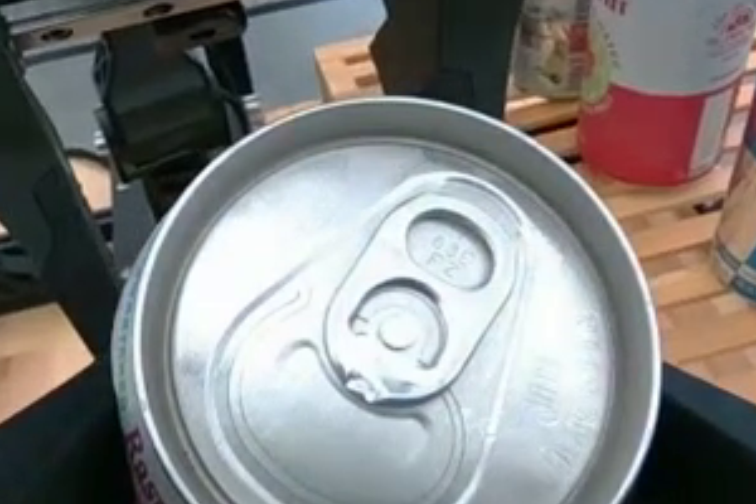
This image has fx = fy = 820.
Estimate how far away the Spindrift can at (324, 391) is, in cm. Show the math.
Real size ≈ 5.9 cm
Edge pixels: (124, 425), (654, 336)
Size in the image = √((654 − 124)² + (425 − 336)²) = 537 px
Distance = focal length × real size ÷ size in the image = 820 × 5.9 ÷ 537 = 9.0 cm
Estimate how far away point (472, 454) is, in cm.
8.8
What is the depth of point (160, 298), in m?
0.088
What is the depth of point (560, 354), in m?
0.092
